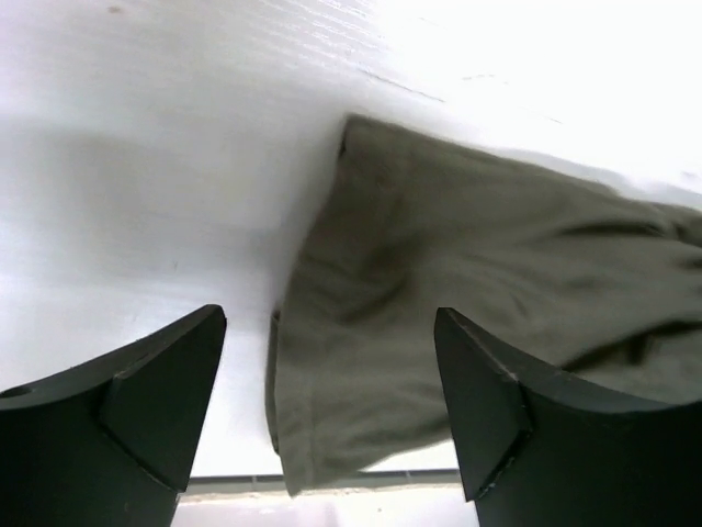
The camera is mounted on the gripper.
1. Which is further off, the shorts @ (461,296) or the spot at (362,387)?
the spot at (362,387)
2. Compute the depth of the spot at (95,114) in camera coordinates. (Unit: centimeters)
~12.0 centimeters
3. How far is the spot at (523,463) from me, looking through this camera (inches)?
~2.9 inches
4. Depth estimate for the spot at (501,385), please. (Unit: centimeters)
~8.3 centimeters
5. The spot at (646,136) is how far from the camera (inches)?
~6.2 inches
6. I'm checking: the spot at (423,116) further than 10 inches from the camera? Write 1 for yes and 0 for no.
0
